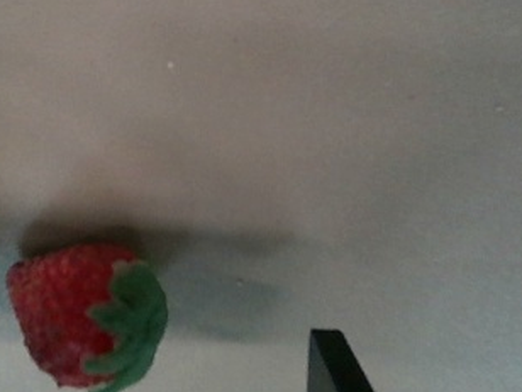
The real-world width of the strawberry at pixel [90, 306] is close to 3.0 centimeters.
